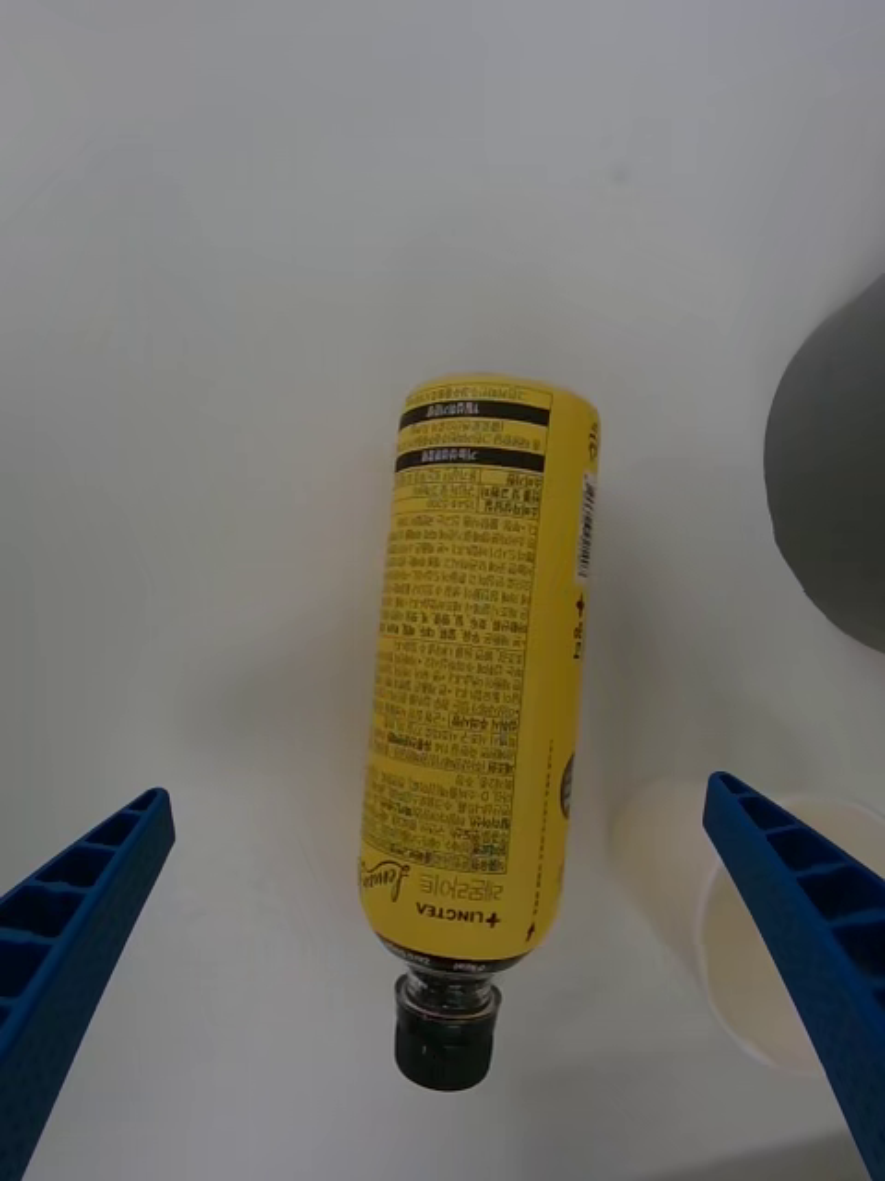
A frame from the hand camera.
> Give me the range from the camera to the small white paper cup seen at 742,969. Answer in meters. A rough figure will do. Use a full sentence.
The small white paper cup seen at 742,969 has a depth from the camera of 0.19m.
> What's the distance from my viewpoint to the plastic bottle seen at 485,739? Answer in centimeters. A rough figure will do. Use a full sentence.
The camera sees the plastic bottle seen at 485,739 at a depth of 20cm.
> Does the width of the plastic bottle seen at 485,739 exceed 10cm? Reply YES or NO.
NO
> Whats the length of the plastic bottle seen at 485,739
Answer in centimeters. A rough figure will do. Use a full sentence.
Tip to tip, the plastic bottle seen at 485,739 measures about 20cm.
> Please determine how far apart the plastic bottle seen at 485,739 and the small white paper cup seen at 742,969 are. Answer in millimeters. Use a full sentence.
The vector from the plastic bottle seen at 485,739 to the small white paper cup seen at 742,969 has a length of 91mm.
